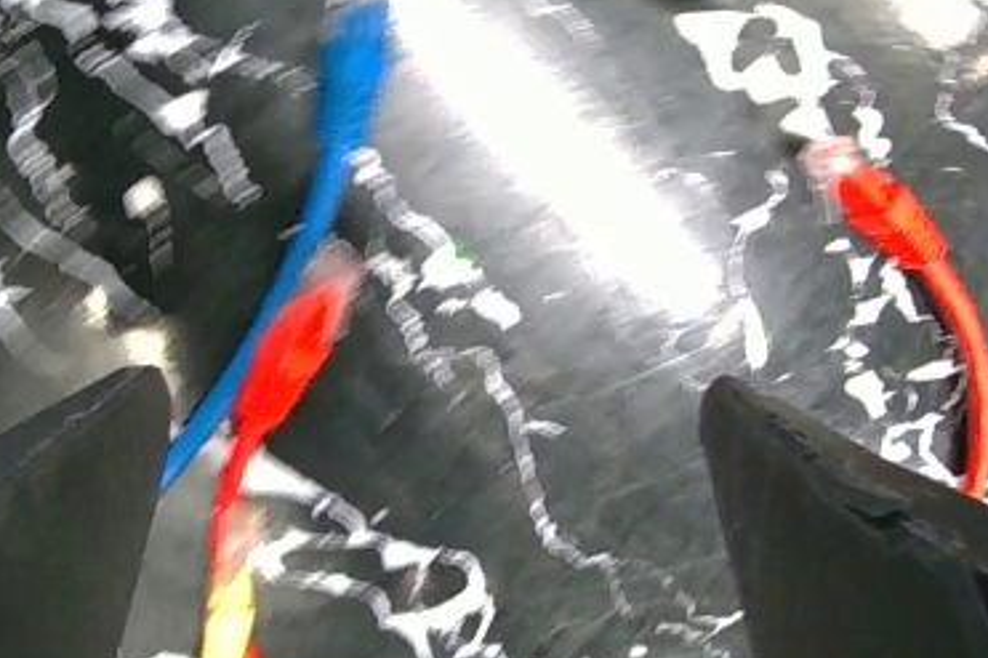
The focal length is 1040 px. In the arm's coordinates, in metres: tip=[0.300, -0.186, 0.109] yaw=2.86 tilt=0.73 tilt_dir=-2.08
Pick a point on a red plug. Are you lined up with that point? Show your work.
Red plug: pixel (299, 358)
Going straight down, the gripper lands at: (357, 291)
Offset right in the image: about -0.014 m
Offset up in the image: about -0.013 m
Image right, in the arm's axes = (cos(yaw), sin(yaw)) = (cos(2.86), sin(2.86)) = (-0.961, 0.278)
Image up, in the arm's axes = (-sin(yaw), cos(yaw)) = (-0.278, -0.961)
Move = offset right * image right + offset up * image up = -0.014 * (-0.961, 0.278) + (-0.013) * (-0.278, -0.961) = (0.017, 0.009) m
Goal = tip + move = (0.300, -0.186) + (0.017, 0.009) = (0.317, -0.177) m
Distance to move = sqrt(0.017^2 + 0.009^2) = 0.019 m
Lined up (within 0.02 m)? 0.019 < 0.02, so yes
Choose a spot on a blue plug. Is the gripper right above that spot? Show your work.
Blue plug: pixel (358, 54)
Going straight down, the gripper lands at: (357, 291)
Offset right in the image: about -0.001 m
Offset up in the image: about 0.054 m
Image right, in the arm's axes = (cos(yaw), sin(yaw)) = (cos(2.86), sin(2.86)) = (-0.961, 0.278)
Image up, in the arm's axes = (-sin(yaw), cos(yaw)) = (-0.278, -0.961)
Move = offset right * image right + offset up * image up = -0.001 * (-0.961, 0.278) + 0.054 * (-0.278, -0.961) = (-0.014, -0.052) m
Goal = tip + move = (0.300, -0.186) + (-0.014, -0.052) = (0.286, -0.238) m
Distance to move = sqrt((-0.014)^2 + (-0.052)^2) = 0.054 m
Lined up (within 0.02 m)? 0.054 >= 0.02, so no
